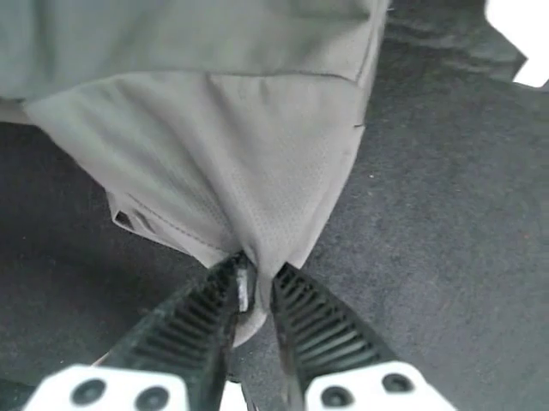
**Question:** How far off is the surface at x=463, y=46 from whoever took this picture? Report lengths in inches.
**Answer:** 7.4

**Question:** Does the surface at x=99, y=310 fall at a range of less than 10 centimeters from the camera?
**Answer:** No

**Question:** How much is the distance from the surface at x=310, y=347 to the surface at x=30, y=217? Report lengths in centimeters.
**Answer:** 18.8

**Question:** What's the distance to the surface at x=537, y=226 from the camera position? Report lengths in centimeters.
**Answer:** 22.0

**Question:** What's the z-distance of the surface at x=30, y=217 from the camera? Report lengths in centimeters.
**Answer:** 21.4

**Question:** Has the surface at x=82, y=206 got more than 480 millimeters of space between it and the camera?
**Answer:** No

